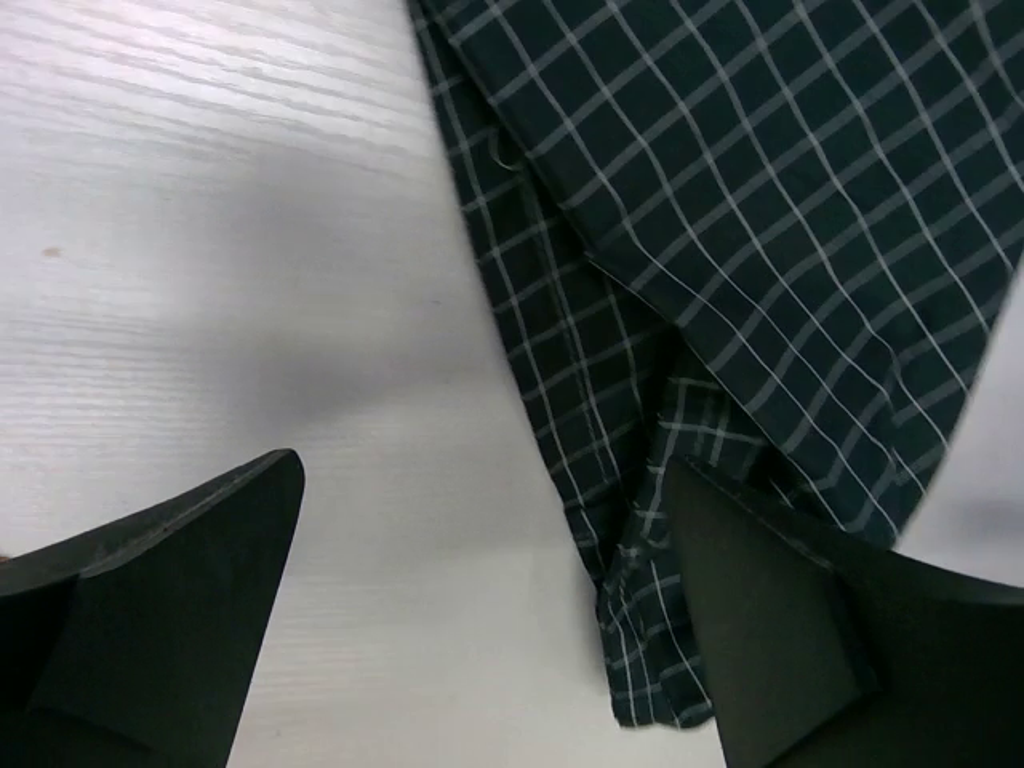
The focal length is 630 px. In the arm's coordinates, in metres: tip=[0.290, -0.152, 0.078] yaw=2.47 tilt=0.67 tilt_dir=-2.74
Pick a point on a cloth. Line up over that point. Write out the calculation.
Cloth: pixel (770, 240)
Where the gripper would land: (423, 394)
Offset right in the picture: about 0.117 m
Offset up in the picture: about 0.049 m
Picture right, in the arm's axes = (cos(yaw), sin(yaw)) = (cos(2.47), sin(2.47)) = (-0.783, 0.622)
Picture up, in the arm's axes = (-sin(yaw), cos(yaw)) = (-0.622, -0.783)
Move = offset right * picture right + offset up * picture up = 0.117 * (-0.783, 0.622) + 0.049 * (-0.622, -0.783) = (-0.122, 0.034) m
Goal = tip + move = (0.290, -0.152) + (-0.122, 0.034) = (0.168, -0.118) m
Distance to move = sqrt((-0.122)^2 + 0.034^2) = 0.127 m
Already lined up (within 0.02 m)? 0.127 >= 0.02, so no
